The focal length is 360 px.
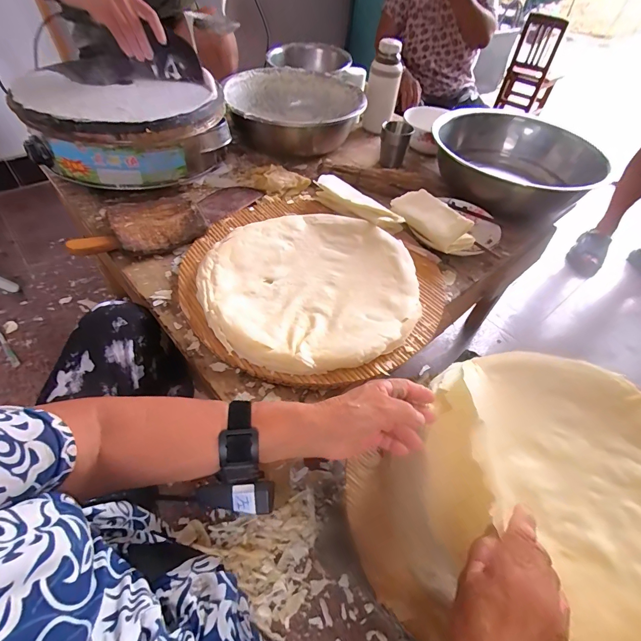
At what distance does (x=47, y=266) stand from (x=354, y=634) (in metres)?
1.433

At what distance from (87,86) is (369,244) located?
60.8 cm

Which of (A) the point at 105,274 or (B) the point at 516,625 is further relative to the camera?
(A) the point at 105,274

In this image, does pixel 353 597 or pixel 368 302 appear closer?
pixel 368 302

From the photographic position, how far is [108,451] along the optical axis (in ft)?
0.966

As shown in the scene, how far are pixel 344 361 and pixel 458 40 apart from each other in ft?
5.179

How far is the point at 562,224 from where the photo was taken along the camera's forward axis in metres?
1.647

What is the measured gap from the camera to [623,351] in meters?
1.154

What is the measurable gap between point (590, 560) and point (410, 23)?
5.738 feet

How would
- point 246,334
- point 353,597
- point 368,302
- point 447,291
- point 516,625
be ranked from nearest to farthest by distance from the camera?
point 516,625 < point 246,334 < point 368,302 < point 447,291 < point 353,597

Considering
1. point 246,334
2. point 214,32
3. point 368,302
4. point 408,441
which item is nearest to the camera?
point 408,441

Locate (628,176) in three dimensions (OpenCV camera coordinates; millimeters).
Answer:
(1227, -575, 1420)

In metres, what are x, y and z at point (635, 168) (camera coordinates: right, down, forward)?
(1.232, -0.595, 1.394)

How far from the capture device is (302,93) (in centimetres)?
103.5

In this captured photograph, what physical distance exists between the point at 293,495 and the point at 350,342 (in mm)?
496

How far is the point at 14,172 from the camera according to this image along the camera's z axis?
5.110 ft

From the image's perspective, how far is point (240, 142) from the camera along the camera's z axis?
0.948 meters

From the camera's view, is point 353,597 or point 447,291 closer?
point 447,291

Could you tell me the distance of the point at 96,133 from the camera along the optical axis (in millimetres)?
620

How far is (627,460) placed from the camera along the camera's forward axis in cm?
43.0

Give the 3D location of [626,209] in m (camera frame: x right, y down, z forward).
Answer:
(1.239, -0.451, 1.446)

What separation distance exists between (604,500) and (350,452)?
1.016ft

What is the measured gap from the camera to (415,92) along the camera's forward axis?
51.62 inches
